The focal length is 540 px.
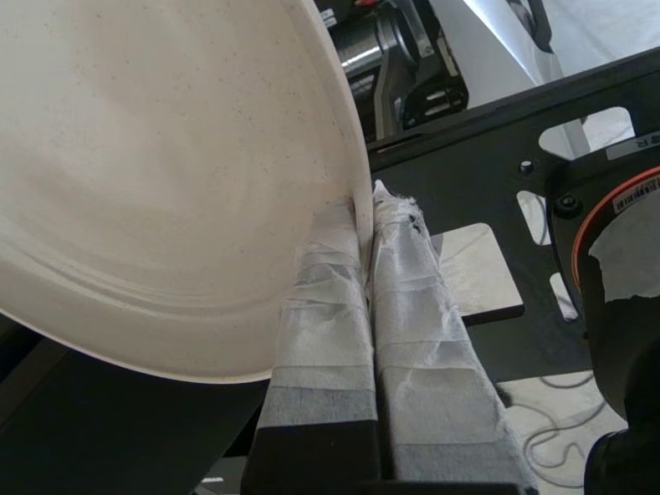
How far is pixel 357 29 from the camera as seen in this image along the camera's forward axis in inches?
33.11

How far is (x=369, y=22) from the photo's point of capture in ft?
2.746

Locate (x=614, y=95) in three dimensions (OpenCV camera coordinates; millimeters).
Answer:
(115, -61, 217)

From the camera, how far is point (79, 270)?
0.806 feet

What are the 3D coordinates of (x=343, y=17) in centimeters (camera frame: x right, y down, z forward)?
(2.1, -35.6, 82.6)

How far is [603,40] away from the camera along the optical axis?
0.975 metres

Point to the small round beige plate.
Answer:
(58,155)

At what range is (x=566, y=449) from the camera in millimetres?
1681

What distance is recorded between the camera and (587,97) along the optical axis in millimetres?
229

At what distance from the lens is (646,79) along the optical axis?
214mm

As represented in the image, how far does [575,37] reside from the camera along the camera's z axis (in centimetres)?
98.3
